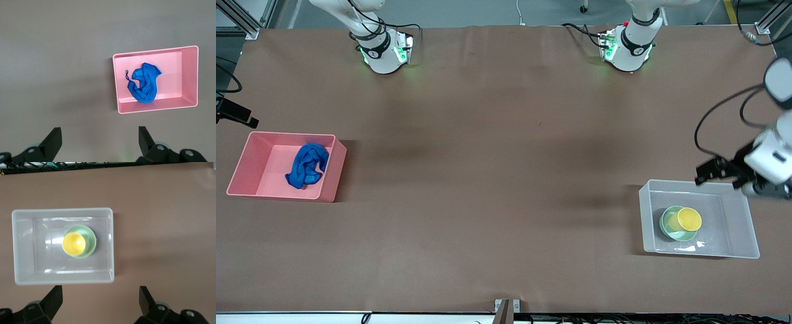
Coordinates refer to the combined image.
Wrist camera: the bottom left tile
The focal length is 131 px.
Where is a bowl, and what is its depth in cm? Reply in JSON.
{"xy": [88, 241], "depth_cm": 45.3}
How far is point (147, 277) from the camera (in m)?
0.526
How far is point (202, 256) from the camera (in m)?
0.529
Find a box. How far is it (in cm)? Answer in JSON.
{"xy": [24, 246], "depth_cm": 45.9}
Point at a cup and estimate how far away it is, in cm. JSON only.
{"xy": [73, 244], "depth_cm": 44.5}
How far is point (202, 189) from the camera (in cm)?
52.1
